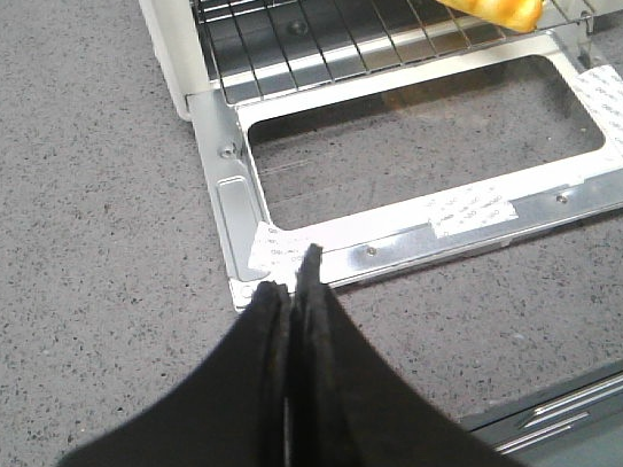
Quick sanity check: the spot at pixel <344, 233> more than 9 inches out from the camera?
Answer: Yep.
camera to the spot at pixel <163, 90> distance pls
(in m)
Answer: Roughly 0.440 metres.
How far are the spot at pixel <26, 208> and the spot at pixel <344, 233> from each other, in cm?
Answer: Roughly 22.5 centimetres.
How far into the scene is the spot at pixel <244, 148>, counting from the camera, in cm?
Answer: Roughly 35.8 centimetres.
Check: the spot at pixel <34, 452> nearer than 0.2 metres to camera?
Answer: Nope.
